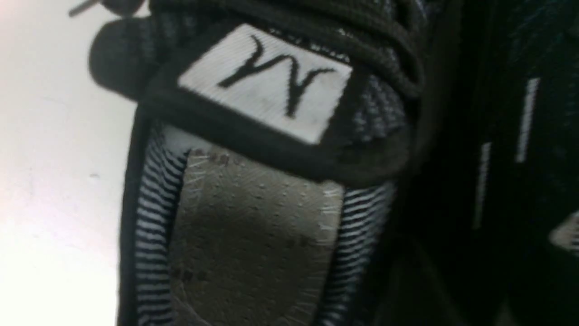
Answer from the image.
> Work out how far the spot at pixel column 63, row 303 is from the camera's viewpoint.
8.1 inches
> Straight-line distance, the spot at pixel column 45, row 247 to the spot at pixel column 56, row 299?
1.0 inches
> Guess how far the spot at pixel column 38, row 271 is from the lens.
8.0 inches
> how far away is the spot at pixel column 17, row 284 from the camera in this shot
8.0 inches
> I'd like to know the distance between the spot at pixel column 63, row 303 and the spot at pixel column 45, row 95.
4.0 inches
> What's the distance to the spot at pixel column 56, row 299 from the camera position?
8.1 inches
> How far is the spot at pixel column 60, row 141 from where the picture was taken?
7.8 inches
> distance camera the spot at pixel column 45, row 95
7.7 inches
